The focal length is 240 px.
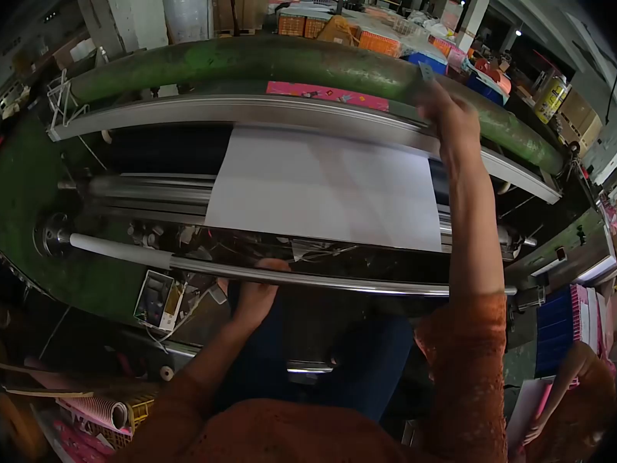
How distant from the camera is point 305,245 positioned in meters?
1.063

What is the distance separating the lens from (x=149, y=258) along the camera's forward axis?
1.103 ft

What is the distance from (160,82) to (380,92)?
1.160ft

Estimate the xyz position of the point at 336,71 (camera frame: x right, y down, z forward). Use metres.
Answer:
(0.042, -0.224, 0.274)

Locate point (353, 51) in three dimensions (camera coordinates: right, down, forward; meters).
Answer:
(0.066, -0.254, 0.260)

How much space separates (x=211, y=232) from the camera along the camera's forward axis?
3.388 ft

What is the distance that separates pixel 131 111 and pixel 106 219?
1.323ft

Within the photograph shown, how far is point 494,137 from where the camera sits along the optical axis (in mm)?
311

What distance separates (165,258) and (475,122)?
48.1 centimetres

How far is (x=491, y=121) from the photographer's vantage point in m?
0.289

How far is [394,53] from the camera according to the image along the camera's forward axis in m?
2.600

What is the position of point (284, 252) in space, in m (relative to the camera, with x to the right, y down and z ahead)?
(-0.107, 0.093, 1.030)

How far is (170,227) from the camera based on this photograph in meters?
1.008

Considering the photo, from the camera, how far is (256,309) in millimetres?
353

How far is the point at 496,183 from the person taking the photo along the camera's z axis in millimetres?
515

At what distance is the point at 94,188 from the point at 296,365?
98.0 cm

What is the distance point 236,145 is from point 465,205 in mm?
440
